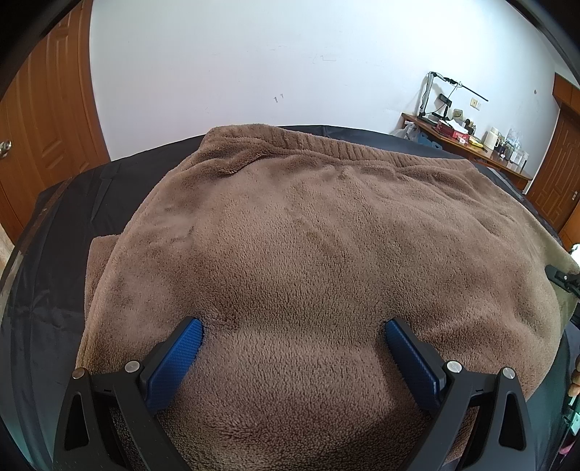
the surface at (x=221, y=168) behind the surface at (x=329, y=375) (depth) (mm): 91
the surface at (x=442, y=259)/the surface at (x=406, y=367) closer to camera: surface at (x=406, y=367)
distance from camera to the surface at (x=127, y=132) (mm): 1019
sensor-to-surface at (x=191, y=74) distance (mm): 893
the surface at (x=284, y=318) observed depth (mm): 100
Distance (the surface at (x=127, y=132), the surface at (x=329, y=375)) (mm): 1713
